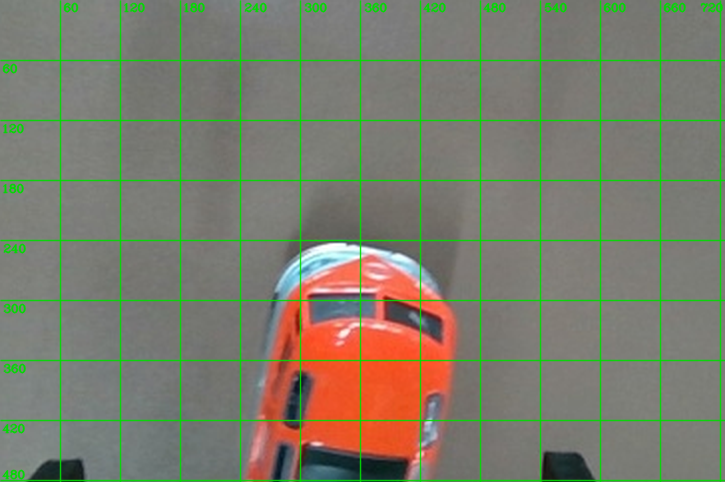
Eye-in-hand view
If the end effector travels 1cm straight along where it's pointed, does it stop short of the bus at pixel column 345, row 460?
yep
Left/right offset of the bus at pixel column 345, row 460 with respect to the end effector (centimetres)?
0.5cm right
